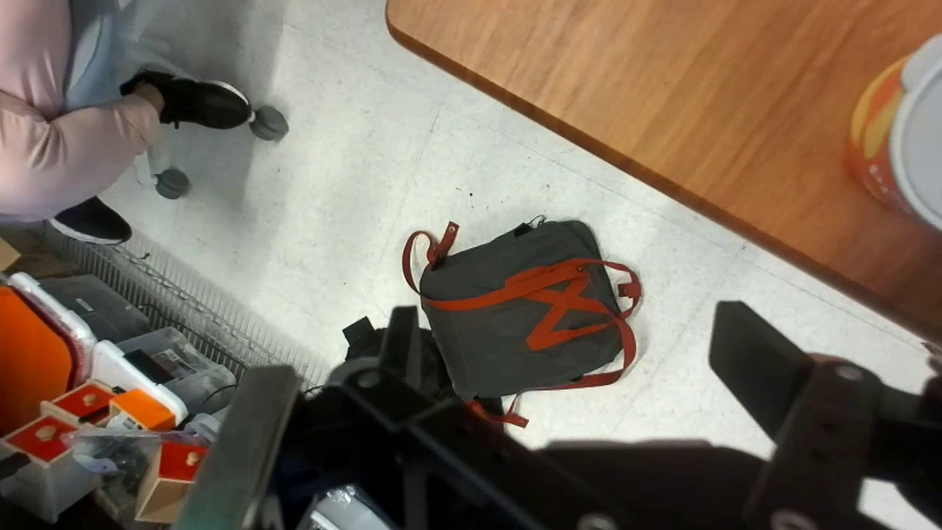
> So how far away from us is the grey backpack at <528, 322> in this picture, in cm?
97.7 centimetres.
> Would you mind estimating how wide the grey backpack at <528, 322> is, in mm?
408 millimetres.
